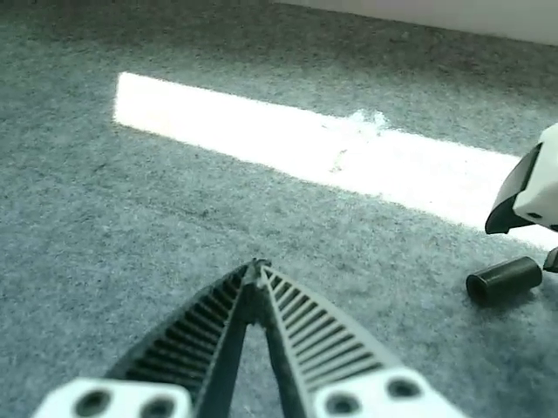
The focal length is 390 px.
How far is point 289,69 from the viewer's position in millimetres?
355

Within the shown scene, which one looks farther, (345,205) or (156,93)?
(156,93)

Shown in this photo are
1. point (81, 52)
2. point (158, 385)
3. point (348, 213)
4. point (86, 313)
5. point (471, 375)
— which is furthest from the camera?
point (81, 52)

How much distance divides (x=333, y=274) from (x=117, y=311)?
120mm

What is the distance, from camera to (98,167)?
0.922 feet

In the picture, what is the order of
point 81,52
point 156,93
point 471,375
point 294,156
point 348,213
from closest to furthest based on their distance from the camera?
point 471,375 → point 348,213 → point 294,156 → point 156,93 → point 81,52

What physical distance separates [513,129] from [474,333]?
7.01 inches

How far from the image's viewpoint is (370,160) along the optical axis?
11.10 inches

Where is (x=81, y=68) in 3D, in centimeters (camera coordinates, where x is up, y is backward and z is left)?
(12.8, -36.0, 18.0)

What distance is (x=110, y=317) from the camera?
0.693 ft

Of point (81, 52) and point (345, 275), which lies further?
point (81, 52)

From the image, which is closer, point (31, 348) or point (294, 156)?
point (31, 348)

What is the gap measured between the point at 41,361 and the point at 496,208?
0.767 ft

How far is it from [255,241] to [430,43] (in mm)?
277

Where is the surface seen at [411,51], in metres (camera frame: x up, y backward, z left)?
(0.148, -0.371, -0.125)

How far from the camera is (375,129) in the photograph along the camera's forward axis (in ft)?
0.995

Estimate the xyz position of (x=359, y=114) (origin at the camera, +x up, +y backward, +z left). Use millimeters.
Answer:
(75, -314, -64)

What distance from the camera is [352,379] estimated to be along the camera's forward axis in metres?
0.077

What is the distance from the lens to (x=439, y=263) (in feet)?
0.752

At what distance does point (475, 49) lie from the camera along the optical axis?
0.373 meters

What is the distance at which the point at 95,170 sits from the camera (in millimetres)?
279

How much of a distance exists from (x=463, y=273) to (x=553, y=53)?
279 mm

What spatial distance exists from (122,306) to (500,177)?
0.836 feet
